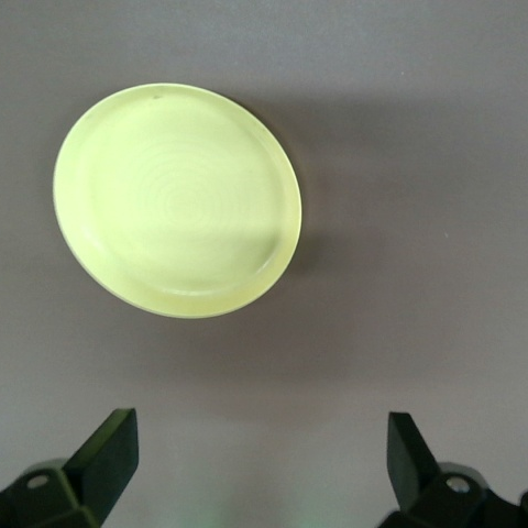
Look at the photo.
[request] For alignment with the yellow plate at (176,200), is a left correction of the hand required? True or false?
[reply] true
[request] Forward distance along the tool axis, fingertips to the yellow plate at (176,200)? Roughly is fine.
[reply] Projected onto the approach axis, the distance from the fingertips to the yellow plate at (176,200) comes to 18 centimetres.
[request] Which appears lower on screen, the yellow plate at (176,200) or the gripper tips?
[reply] In the image, the gripper tips appear lower than the yellow plate at (176,200).
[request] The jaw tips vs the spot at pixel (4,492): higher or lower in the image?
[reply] In the image, the jaw tips appear higher than the spot at pixel (4,492).
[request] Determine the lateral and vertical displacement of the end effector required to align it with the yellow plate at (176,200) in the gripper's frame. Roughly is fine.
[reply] To line the gripper up with the yellow plate at (176,200) in its own frame, it should move 8 centimetres to the left and 9 centimetres up.
